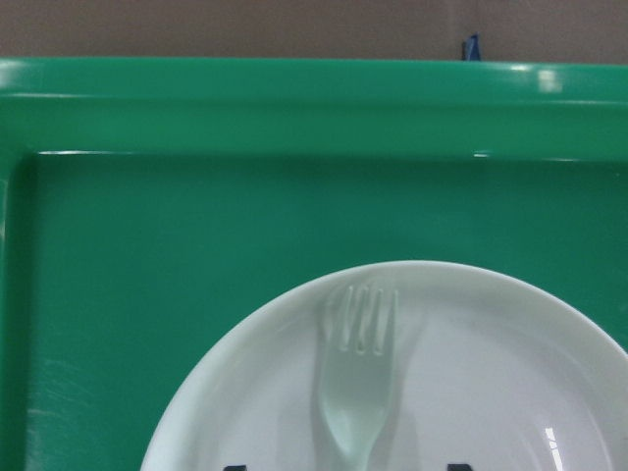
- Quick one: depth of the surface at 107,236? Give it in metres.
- 0.175 m.
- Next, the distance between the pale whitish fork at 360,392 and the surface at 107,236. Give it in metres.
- 0.112 m.
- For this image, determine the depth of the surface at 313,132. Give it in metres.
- 0.164 m.
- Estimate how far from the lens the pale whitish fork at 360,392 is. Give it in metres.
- 0.166 m.
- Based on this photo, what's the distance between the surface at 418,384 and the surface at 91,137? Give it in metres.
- 0.150 m.
